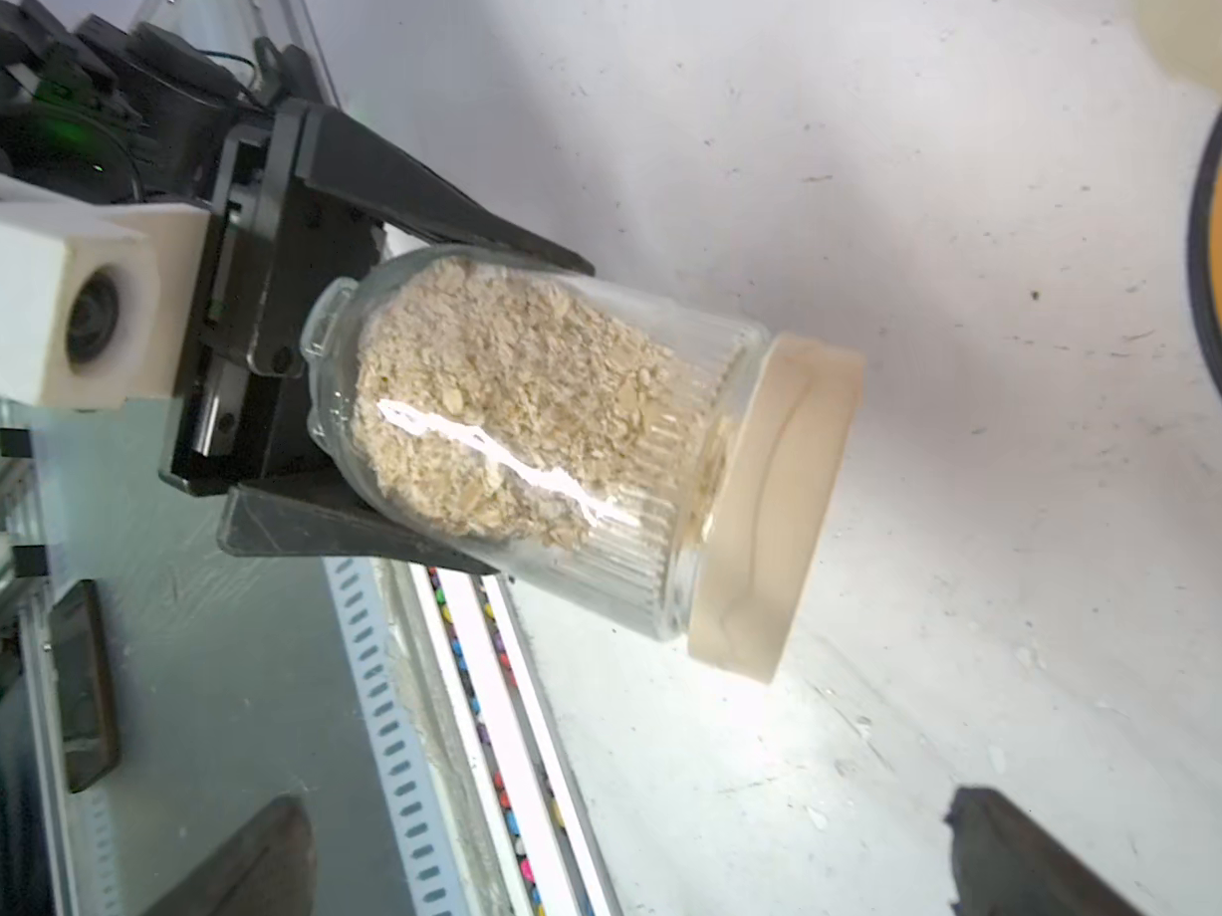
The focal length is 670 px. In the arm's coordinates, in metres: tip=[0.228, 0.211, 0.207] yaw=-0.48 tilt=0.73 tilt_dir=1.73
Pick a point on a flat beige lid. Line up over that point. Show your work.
Flat beige lid: at (778, 505)
Where the gripper would land: (862, 637)
Offset right in the picture ≈ 0.012 m, after correcting for the viewing angle (in raw pixels, the point is left of the landing spot)
Offset up in the picture ≈ 0.044 m
Picture right, in the arm's axes = (cos(yaw), sin(yaw)) = (cos(-0.48), sin(-0.48)) = (0.887, -0.462)
Picture up, in the arm's axes = (-sin(yaw), cos(yaw)) = (0.462, 0.887)
Move = offset right × picture right + offset up × picture up = 0.012 × (0.887, -0.462) + 0.044 × (0.462, 0.887) = (0.031, 0.033) m
Target = tip + move = (0.228, 0.211) + (0.031, 0.033) = (0.259, 0.244) m
Length of the move = √(0.031² + 0.033²) = 0.045 m
Lined up before moving (within 0.02 m)? 0.045 ≥ 0.02, so no
